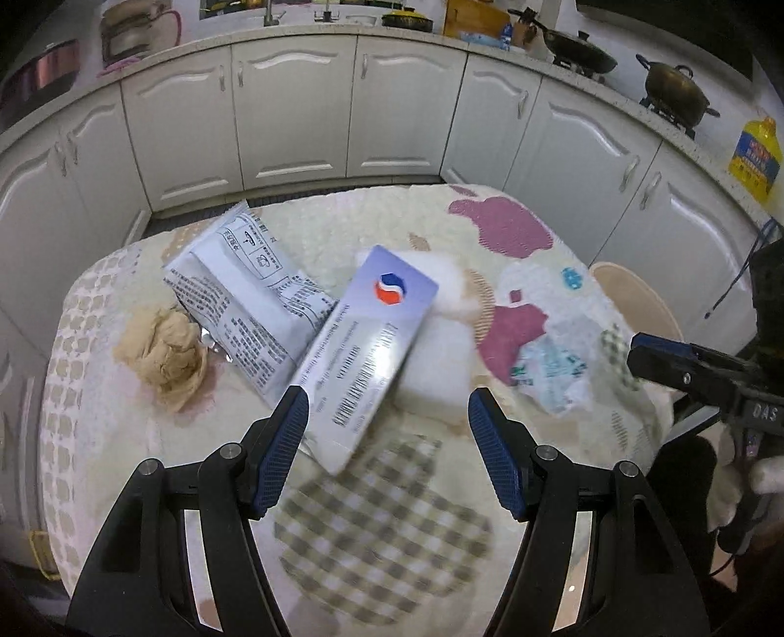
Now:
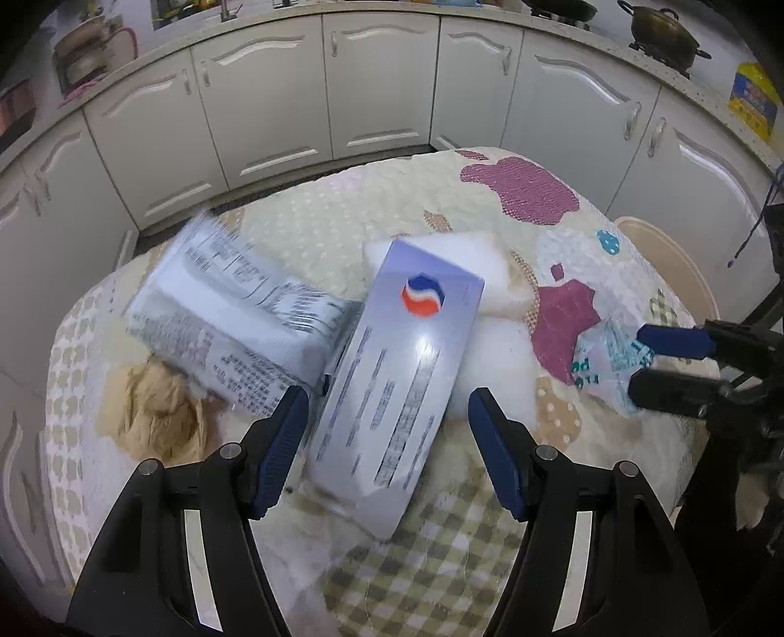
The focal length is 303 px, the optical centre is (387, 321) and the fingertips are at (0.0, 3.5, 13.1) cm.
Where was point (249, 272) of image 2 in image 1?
[268, 260]
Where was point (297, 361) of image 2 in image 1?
[285, 335]
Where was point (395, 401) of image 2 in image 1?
[357, 361]
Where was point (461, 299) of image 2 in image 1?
[418, 296]
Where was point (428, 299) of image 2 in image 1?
[393, 291]
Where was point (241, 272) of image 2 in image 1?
[262, 258]
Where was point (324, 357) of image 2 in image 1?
[307, 337]
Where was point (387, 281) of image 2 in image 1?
[364, 275]
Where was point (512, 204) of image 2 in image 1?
[489, 236]
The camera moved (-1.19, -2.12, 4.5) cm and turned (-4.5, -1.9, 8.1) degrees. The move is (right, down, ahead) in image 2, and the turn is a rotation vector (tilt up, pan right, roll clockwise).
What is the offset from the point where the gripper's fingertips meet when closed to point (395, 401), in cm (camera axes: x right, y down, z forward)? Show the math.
In image 1: (357, 361)
Lens distortion: small
With the camera's turn undone = (357, 361) rotated by (4.5, 1.9, -8.1) degrees = (371, 340)
Parallax in y = 340 − 401 = -61 px
Pixels from centre = 340 − 321 = 19 px
Depth = (focal length × move down − pixels from centre × move ahead) ÷ parallax = (303 × (-2.12) − 19 × 4.5) ÷ (-61) = (-642.36 − 85.5) ÷ (-61) = -727.86 ÷ (-61) = 11.9 cm
Right of the camera = (x − centre x) × depth ÷ focal length = (395 − 387) × 11.9 ÷ 303 = 0.3 cm
Down from the camera = (y − centre y) × depth ÷ focal length = (401 − 321) × 11.9 ÷ 303 = 3.1 cm
From the fingertips = (right, down, depth) − fingertips = (0.3, 3.1, 11.9) − (0.0, 3.5, 13.1) = (0.3, -0.4, -1.2) cm
Between the fingers? yes
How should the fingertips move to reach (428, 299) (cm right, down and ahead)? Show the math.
In image 1: (393, 291)
Lens distortion: small
With the camera's turn undone = (393, 291) rotated by (4.5, 1.9, -8.1) degrees = (397, 265)
Parallax in y = 265 − 299 = -34 px
Pixels from centre = 265 − 321 = -56 px
Depth = (focal length × move down − pixels from centre × move ahead) ÷ parallax = (303 × (-2.12) − (-56) × 4.5) ÷ (-34) = (-642.36 − (-252)) ÷ (-34) = -390.36 ÷ (-34) = 11.5 cm
Right of the camera = (x − centre x) × depth ÷ focal length = (428 − 387) × 11.5 ÷ 303 = 1.6 cm
Down from the camera = (y − centre y) × depth ÷ focal length = (299 − 321) × 11.5 ÷ 303 = -0.8 cm
From the fingertips = (right, down, depth) − fingertips = (1.6, -0.8, 11.5) − (0.0, 3.5, 13.1) = (1.6, -4.3, -1.6) cm
Between the fingers? no
